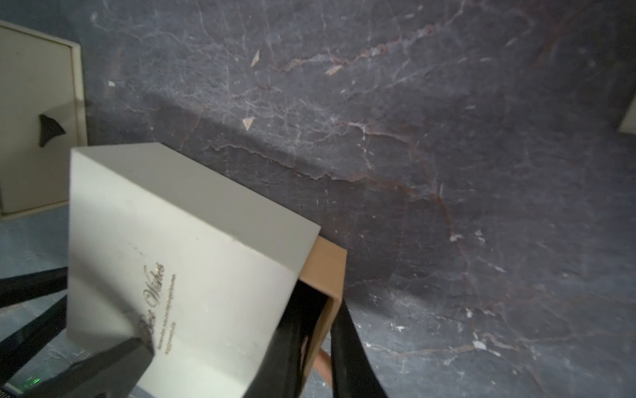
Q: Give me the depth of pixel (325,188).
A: approx. 3.9 in
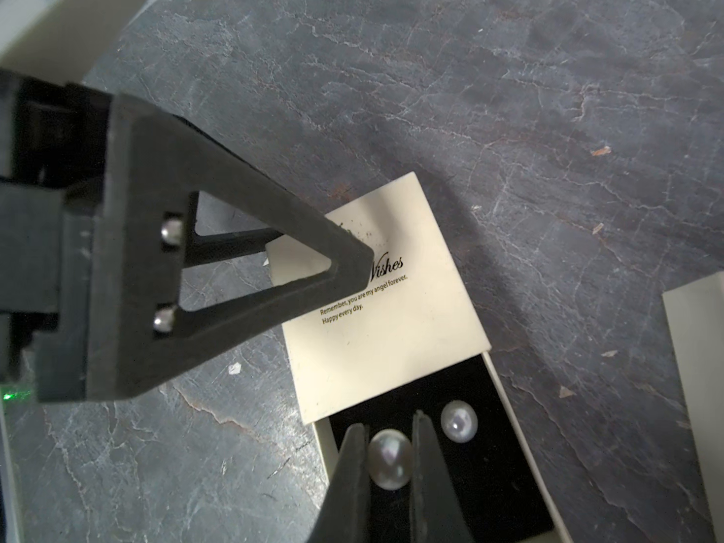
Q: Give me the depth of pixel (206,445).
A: approx. 7.3 in
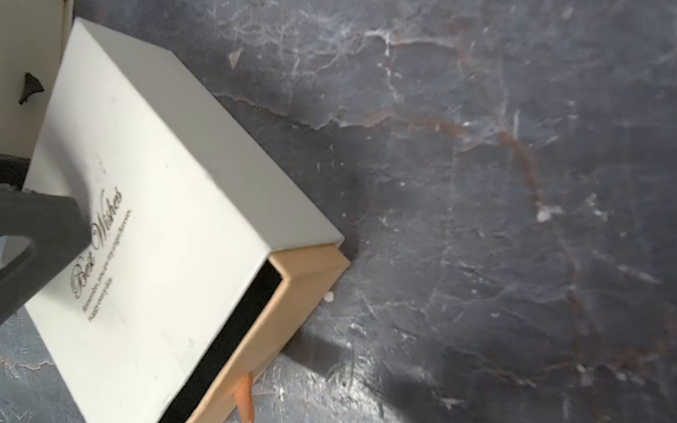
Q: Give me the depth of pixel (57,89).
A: approx. 5.1 in
